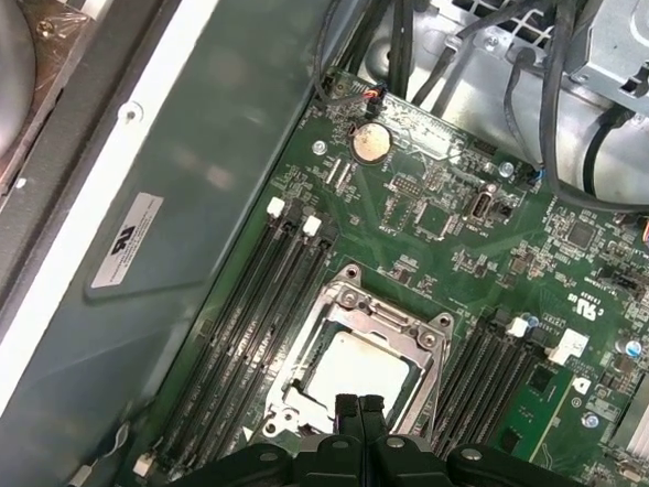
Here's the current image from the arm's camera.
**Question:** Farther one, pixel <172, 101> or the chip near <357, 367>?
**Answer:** the chip near <357, 367>

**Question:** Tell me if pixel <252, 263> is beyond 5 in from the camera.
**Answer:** yes

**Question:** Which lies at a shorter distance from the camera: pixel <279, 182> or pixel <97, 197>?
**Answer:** pixel <97, 197>

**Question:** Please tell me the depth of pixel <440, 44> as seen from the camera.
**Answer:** around 10.0 in

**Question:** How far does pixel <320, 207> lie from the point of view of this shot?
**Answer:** around 9.3 in

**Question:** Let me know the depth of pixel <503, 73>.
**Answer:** around 9.8 in

